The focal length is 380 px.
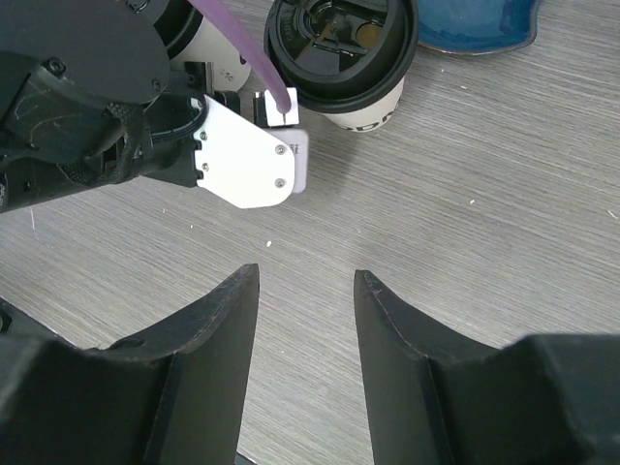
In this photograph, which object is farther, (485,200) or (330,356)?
(330,356)

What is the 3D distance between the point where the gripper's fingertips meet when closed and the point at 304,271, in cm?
18.4

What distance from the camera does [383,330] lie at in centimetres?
8.8

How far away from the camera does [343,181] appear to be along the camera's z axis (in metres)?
0.323

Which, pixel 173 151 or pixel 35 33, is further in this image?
pixel 173 151

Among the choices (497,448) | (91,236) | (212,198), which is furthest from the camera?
(91,236)

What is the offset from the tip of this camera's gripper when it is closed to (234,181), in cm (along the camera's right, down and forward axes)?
(-4.4, -4.9, 8.1)

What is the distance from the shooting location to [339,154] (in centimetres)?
32.4

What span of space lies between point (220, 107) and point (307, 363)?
224 mm

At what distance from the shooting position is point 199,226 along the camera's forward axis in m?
0.360

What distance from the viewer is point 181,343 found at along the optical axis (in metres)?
0.074

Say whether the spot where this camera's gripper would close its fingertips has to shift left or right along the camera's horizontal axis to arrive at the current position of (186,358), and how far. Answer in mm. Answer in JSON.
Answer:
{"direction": "left", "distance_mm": 19}

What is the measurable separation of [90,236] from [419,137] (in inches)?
13.40

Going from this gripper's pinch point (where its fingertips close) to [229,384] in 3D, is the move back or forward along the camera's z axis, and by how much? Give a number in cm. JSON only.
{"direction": "back", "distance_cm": 5.2}

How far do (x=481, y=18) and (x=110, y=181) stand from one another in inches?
11.13

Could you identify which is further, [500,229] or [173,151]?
[500,229]

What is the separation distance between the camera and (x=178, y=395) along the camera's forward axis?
6.1cm

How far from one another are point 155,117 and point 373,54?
0.423 feet

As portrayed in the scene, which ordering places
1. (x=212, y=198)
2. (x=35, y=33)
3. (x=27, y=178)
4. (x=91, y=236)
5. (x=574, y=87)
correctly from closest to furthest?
1. (x=35, y=33)
2. (x=27, y=178)
3. (x=574, y=87)
4. (x=212, y=198)
5. (x=91, y=236)

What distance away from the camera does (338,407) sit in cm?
32.4

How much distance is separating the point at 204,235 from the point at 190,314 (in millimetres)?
273

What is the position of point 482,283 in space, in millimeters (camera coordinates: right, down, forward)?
(134, 40, 295)

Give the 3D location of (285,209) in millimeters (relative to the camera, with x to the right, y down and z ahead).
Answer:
(-23, -20, 337)

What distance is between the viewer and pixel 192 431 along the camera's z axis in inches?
2.78

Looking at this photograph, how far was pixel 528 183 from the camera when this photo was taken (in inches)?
11.27

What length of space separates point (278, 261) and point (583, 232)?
239mm

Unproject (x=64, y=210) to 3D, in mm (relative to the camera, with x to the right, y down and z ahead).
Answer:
(-265, -23, 403)
